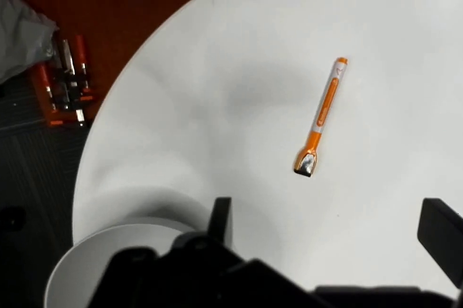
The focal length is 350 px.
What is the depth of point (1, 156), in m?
1.061
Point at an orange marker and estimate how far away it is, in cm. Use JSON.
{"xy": [306, 157], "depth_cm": 35.1}
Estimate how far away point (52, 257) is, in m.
1.151
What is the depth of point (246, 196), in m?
0.367
